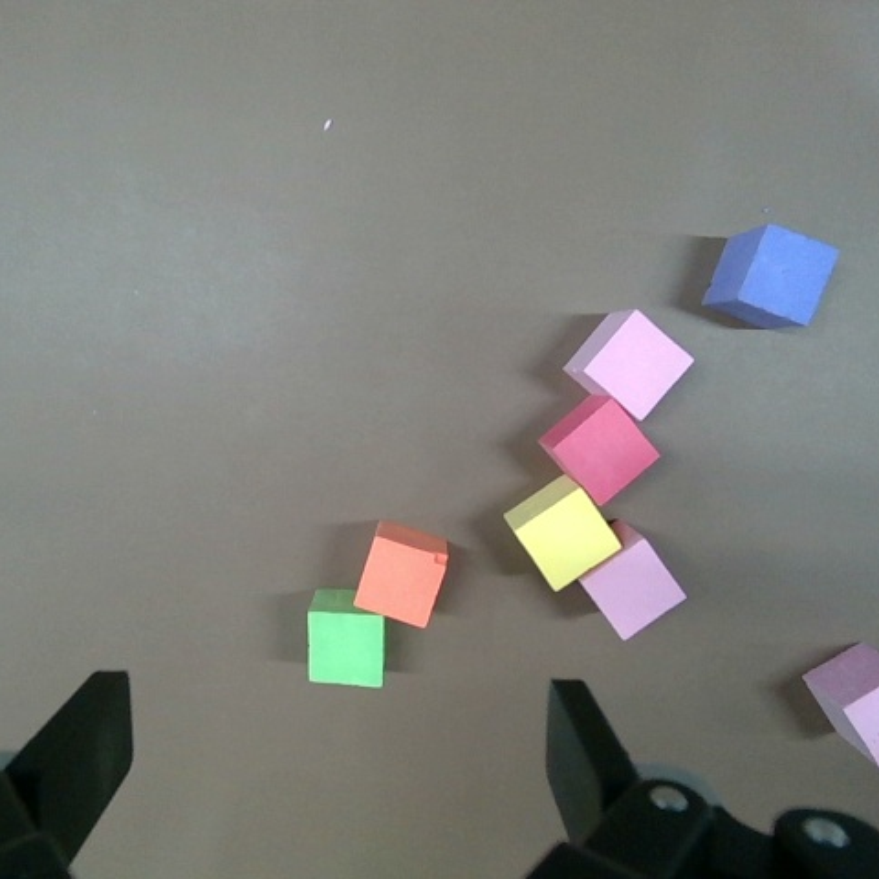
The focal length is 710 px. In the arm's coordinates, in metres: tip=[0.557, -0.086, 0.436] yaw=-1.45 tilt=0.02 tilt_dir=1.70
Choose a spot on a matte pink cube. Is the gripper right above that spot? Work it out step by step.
Matte pink cube: at (632, 586)
Spot straight below the gripper: (381, 474)
Error right in the picture ≈ 0.194 m
Error up in the picture ≈ -0.083 m
Picture right, in the arm's axes = (cos(yaw), sin(yaw)) = (cos(-1.45), sin(-1.45)) = (0.121, -0.993)
Picture up, in the arm's axes = (-sin(yaw), cos(yaw)) = (0.993, 0.121)
Move = error right * picture right + error up * picture up = 0.194 * (0.121, -0.993) + (-0.083) * (0.993, 0.121) = (-0.059, -0.203) m
New position = tip + move = (0.557, -0.086) + (-0.059, -0.203) = (0.498, -0.289) m
Distance to move = sqrt((-0.059)^2 + (-0.203)^2) = 0.211 m
Lined up (within 0.02 m)? 0.211 >= 0.02, so no
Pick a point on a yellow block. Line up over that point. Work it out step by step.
Yellow block: at (559, 526)
Spot straight below the gripper: (381, 474)
Error right in the picture ≈ 0.138 m
Error up in the picture ≈ -0.035 m
Picture right, in the arm's axes = (cos(yaw), sin(yaw)) = (cos(-1.45), sin(-1.45)) = (0.121, -0.993)
Picture up, in the arm's axes = (-sin(yaw), cos(yaw)) = (0.993, 0.121)
Move = error right * picture right + error up * picture up = 0.138 * (0.121, -0.993) + (-0.035) * (0.993, 0.121) = (-0.018, -0.141) m
New position = tip + move = (0.557, -0.086) + (-0.018, -0.141) = (0.539, -0.227) m
Distance to move = sqrt((-0.018)^2 + (-0.141)^2) = 0.142 m
Lined up already (within 0.02 m)? 0.142 >= 0.02, so no
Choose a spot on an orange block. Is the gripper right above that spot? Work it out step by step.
Orange block: at (405, 566)
Spot straight below the gripper: (381, 474)
Error right in the picture ≈ 0.018 m
Error up in the picture ≈ -0.064 m
Picture right, in the arm's axes = (cos(yaw), sin(yaw)) = (cos(-1.45), sin(-1.45)) = (0.121, -0.993)
Picture up, in the arm's axes = (-sin(yaw), cos(yaw)) = (0.993, 0.121)
Move = error right * picture right + error up * picture up = 0.018 * (0.121, -0.993) + (-0.064) * (0.993, 0.121) = (-0.061, -0.026) m
New position = tip + move = (0.557, -0.086) + (-0.061, -0.026) = (0.496, -0.112) m
Distance to move = sqrt((-0.061)^2 + (-0.026)^2) = 0.066 m
Lined up (within 0.02 m)? 0.066 >= 0.02, so no
